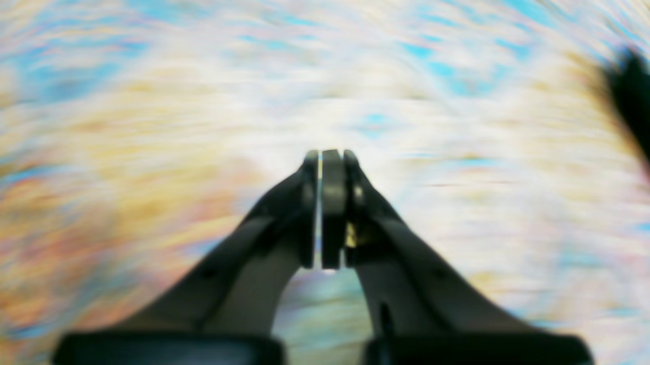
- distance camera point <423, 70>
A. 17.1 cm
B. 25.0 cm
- A
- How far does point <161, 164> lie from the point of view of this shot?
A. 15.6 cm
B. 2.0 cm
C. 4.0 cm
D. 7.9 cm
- A
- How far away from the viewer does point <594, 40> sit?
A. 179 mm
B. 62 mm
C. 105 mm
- A
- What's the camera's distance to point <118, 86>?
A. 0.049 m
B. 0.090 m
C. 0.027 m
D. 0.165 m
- D
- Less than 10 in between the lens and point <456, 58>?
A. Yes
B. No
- A
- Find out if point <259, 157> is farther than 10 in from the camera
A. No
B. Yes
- A
